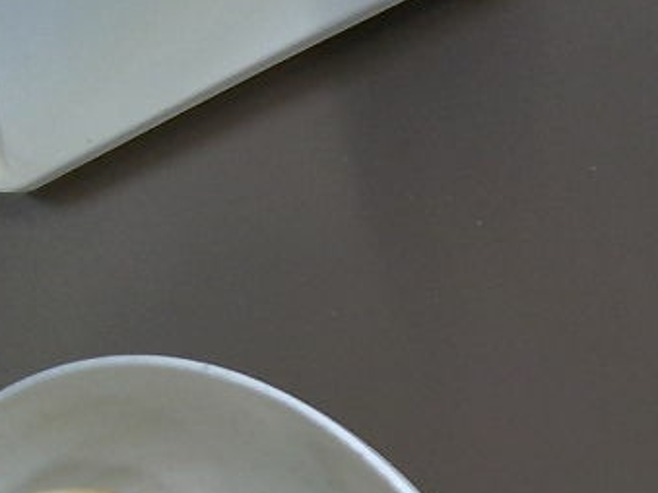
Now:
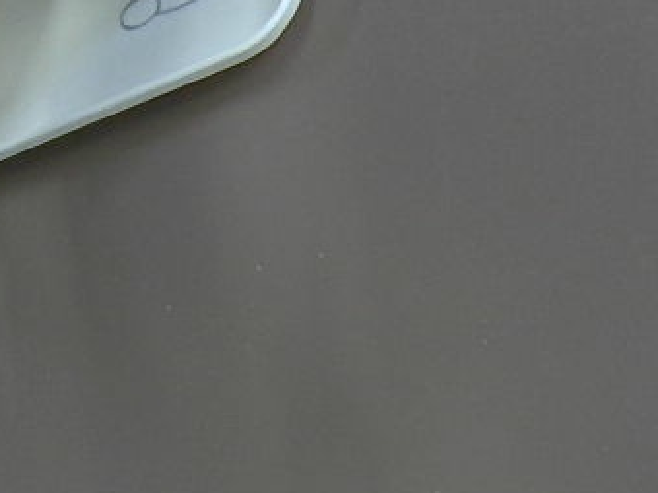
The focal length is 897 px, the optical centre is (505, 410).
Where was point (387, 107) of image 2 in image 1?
out of view
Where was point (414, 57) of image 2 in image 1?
out of view
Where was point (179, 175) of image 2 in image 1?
[476, 83]
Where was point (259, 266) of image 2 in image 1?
[584, 182]
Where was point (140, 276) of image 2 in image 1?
[433, 204]
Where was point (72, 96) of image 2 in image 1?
[336, 2]
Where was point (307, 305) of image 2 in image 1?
[650, 224]
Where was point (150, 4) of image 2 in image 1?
out of view
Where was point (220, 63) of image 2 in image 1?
out of view
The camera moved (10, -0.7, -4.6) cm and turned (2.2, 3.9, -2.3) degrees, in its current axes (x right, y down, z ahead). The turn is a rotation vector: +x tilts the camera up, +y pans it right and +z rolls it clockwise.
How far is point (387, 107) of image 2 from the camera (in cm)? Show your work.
Same point in image 1: out of view, so can't triangulate
Depth by eye ≈ 32.2 cm
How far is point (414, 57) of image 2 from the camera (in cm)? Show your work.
Same point in image 1: out of view, so can't triangulate
Depth by eye ≈ 32.0 cm
